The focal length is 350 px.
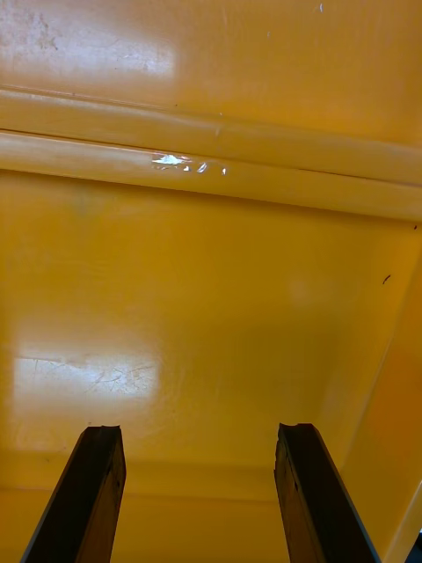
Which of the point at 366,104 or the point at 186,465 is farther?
the point at 186,465

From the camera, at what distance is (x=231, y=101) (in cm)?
19.4

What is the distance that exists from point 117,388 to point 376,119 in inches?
9.77

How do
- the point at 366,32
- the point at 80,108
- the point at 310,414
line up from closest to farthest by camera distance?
the point at 80,108, the point at 366,32, the point at 310,414

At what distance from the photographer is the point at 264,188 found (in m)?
0.148

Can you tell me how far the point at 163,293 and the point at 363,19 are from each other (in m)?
0.193

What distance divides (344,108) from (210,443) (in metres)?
0.259

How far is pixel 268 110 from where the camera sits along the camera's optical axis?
0.644 ft

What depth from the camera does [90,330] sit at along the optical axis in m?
0.239

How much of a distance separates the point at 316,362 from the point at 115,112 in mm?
213

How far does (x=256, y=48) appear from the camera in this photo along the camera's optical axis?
18.5cm

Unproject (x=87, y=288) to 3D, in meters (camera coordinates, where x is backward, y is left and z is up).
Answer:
(-0.228, 0.076, -0.010)

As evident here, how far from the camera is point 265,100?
7.65 inches

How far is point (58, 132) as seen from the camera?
5.44 inches

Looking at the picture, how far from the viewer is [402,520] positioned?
0.741 feet

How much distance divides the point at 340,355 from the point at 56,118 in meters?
0.234

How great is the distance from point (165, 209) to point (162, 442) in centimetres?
18.7

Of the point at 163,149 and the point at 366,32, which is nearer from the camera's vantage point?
the point at 163,149

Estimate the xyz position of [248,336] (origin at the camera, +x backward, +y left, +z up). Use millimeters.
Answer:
(-246, -33, -45)

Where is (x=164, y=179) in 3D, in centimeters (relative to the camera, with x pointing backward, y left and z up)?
(-14.6, 1.6, 3.9)

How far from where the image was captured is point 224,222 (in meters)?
0.216

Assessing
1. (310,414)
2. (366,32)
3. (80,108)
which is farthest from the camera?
(310,414)

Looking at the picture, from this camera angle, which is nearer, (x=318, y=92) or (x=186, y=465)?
(x=318, y=92)
